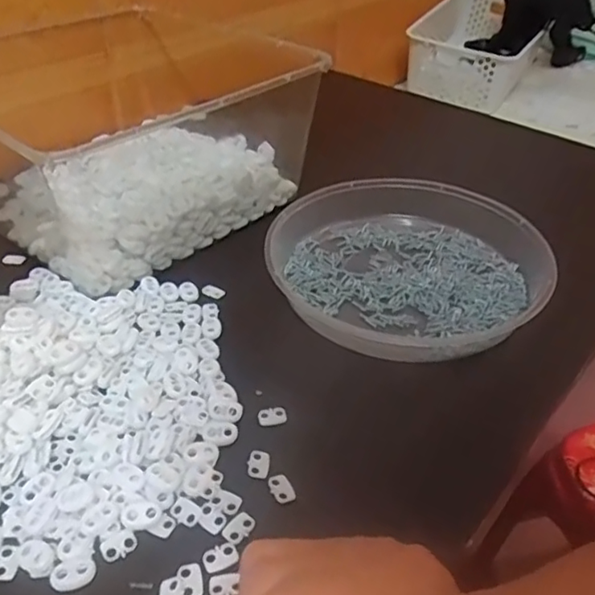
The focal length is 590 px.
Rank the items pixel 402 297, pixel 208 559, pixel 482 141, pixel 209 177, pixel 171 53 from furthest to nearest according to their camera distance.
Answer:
pixel 482 141, pixel 171 53, pixel 209 177, pixel 402 297, pixel 208 559

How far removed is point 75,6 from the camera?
2.129 feet

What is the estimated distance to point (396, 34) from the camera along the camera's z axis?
107.6cm

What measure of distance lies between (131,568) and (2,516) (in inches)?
3.28

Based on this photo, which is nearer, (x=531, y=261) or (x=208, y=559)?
(x=208, y=559)

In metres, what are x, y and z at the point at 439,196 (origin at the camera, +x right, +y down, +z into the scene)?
(0.140, -0.100, 0.578)

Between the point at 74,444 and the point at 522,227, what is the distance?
16.03 inches

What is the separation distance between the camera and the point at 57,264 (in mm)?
514

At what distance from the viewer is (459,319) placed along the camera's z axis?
0.469 metres

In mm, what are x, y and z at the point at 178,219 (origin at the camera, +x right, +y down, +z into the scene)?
(-101, -67, 499)

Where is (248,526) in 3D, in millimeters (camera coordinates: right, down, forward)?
(-28, 130, 334)

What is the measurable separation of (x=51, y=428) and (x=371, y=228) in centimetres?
33.9

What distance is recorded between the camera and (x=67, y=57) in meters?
0.671

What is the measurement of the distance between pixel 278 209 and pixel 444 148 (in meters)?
0.404

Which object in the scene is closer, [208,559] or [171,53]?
[208,559]

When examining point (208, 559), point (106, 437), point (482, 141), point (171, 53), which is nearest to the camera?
point (208, 559)

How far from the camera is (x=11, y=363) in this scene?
38.7 cm

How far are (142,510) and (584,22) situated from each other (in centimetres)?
125.7

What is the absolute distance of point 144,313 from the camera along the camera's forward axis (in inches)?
18.46

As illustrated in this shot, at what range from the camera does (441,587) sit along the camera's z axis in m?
0.209

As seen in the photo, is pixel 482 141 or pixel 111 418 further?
pixel 482 141

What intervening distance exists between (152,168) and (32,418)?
0.897ft

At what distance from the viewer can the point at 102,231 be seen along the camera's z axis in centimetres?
48.2
